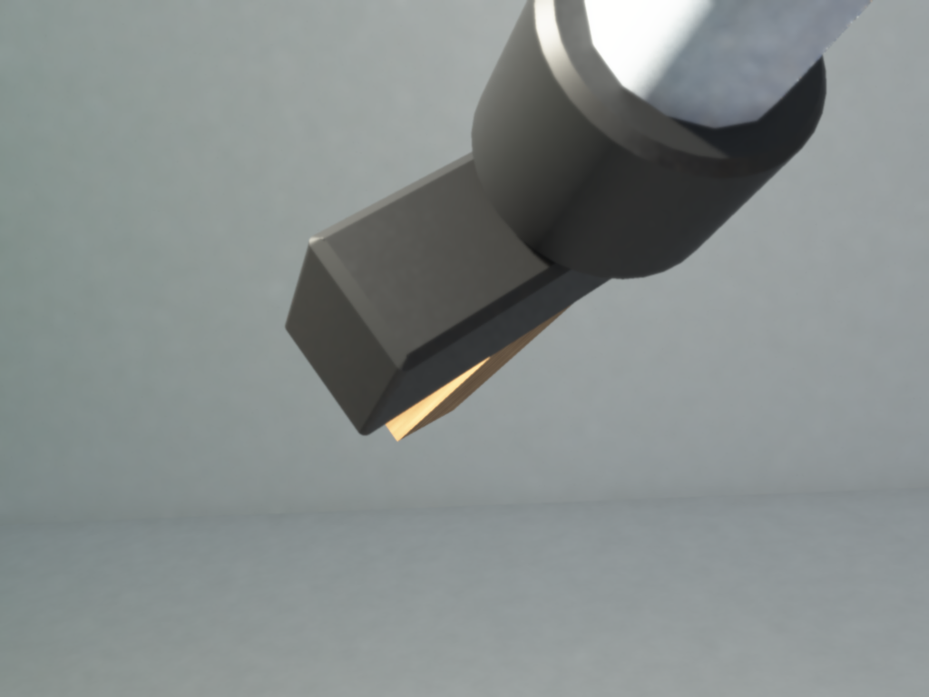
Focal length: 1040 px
the spot at pixel (435, 73) camera depth - 9.4 ft.
the spot at pixel (656, 279) observed depth - 9.6 ft.
the spot at pixel (716, 239) distance from viewpoint - 9.4 ft.
the spot at pixel (758, 413) observed depth - 9.8 ft.
the spot at pixel (383, 79) distance to camera - 9.5 ft.
the spot at pixel (190, 211) distance from viewpoint - 10.2 ft.
the spot at pixel (208, 171) camera distance - 10.0 ft.
est. distance the spot at pixel (435, 73) to the spot at pixel (716, 239) - 2.9 ft.
